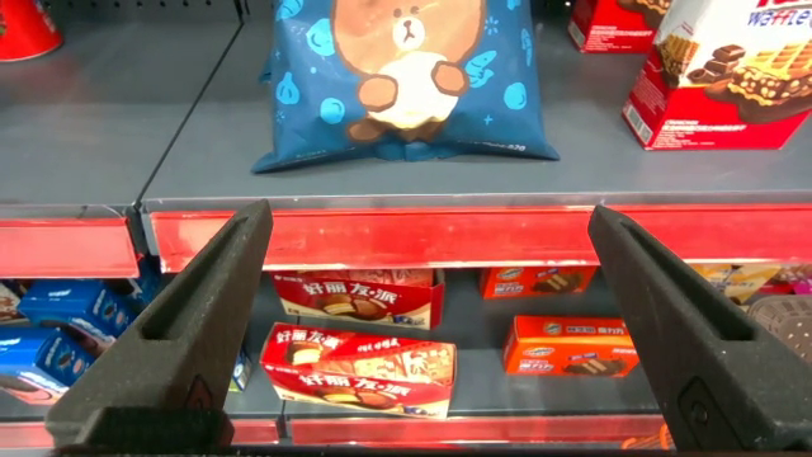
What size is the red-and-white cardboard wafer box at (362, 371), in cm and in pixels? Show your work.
Real size ≈ 23.6 cm
Opposite edges: (261, 359), (453, 382)
Apparent size = √((453 - 261)² + (382 - 359)²) = 193 px
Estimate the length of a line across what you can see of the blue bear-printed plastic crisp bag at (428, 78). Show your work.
Real size ≈ 16.1 cm
Opposite edges: (270, 86), (536, 73)
Apparent size = √((536 - 270)² + (86 - 73)²) = 266 px
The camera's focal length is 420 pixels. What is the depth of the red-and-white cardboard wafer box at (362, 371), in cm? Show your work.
Depth = focal length · real size / apparent size = 420 · 23.6 / 193 = 51.4 cm
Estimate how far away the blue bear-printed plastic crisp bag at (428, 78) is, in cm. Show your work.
Depth = focal length · real size / apparent size = 420 · 16.1 / 266 = 25.4 cm
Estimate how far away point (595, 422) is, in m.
0.564
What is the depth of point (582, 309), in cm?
65.7
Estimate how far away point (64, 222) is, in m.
0.261
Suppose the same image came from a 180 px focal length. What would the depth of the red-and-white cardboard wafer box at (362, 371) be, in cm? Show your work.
Depth = focal length · real size / apparent size = 180 · 23.6 / 193 = 22.0 cm
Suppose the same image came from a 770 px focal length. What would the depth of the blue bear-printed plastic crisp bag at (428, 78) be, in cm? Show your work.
Depth = focal length · real size / apparent size = 770 · 16.1 / 266 = 46.6 cm
